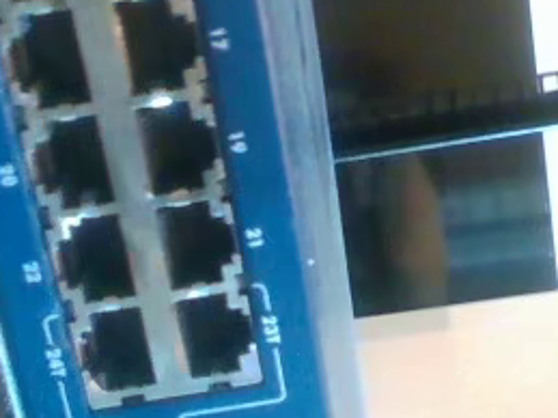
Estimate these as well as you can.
Looking through the camera, the blue switch seen at [156, 128] is about 0.18 m away.
Ranking the spot at [307, 358] and the spot at [464, 289] by depth, the farther comes out as the spot at [464, 289].
Of the pair the spot at [42, 54] and the spot at [438, 283], the one farther out is the spot at [438, 283].
Measured point to point, the spot at [438, 401] and the blue switch seen at [156, 128] are 3.49 m apart.
Looking through the camera, the spot at [347, 123] is about 0.95 m away.
The direct distance between the spot at [410, 246] and the spot at [307, 358] works out to 3.25 m.
The spot at [438, 401] appears at a camera distance of 3.60 m.
